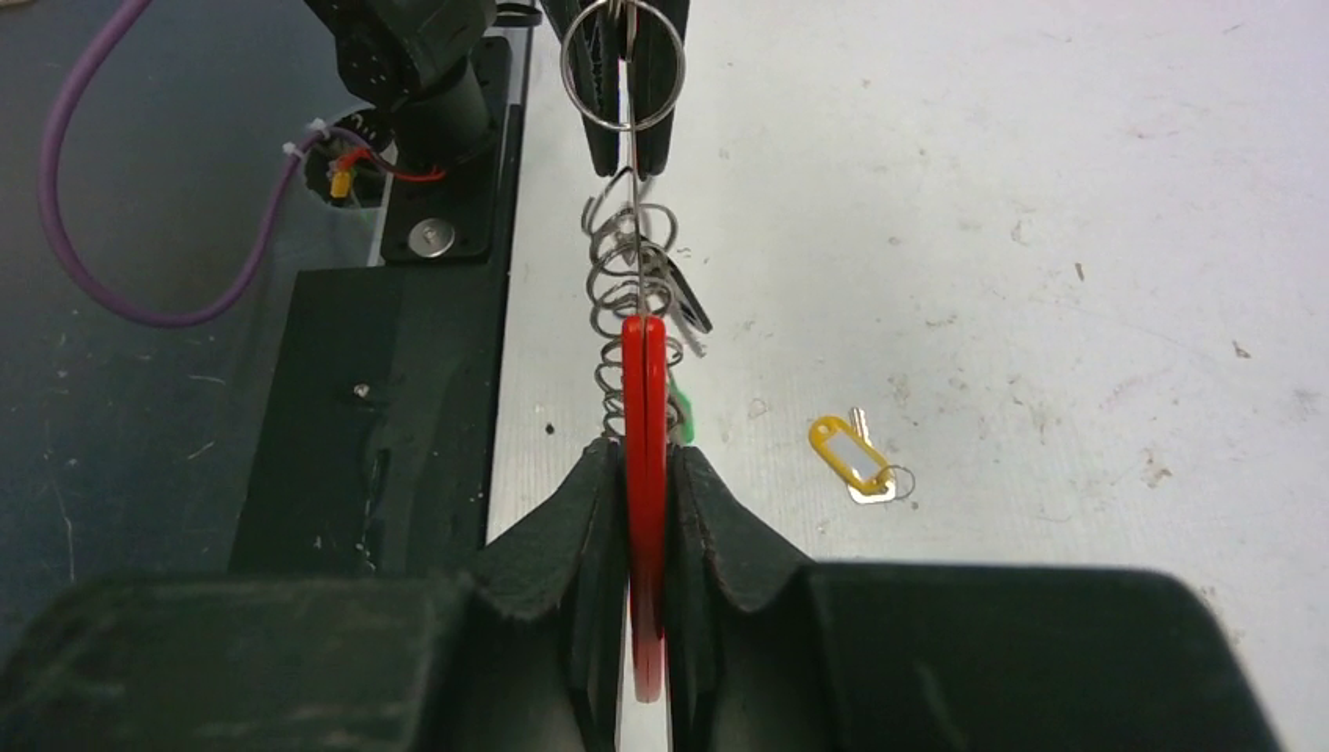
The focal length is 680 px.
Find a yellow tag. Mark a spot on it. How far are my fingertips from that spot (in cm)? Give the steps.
Where the fingertips would meet: pixel (646, 458), depth: about 14.9 cm
Yellow tag: pixel (856, 461), depth: about 35.8 cm
Forward = object depth - fingertip depth = 35.8 - 14.9 = 20.9 cm
Right of the fingertips: about 10.6 cm
Down from the fingertips: about 2.7 cm
Distance = sqrt(forward^2 + right^2 + down^2) = sqrt(20.9^2 + 10.6^2 + 2.7^2) = 23.6 cm
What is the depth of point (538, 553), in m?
0.09
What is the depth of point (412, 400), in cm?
38.8
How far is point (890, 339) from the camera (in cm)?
39.2
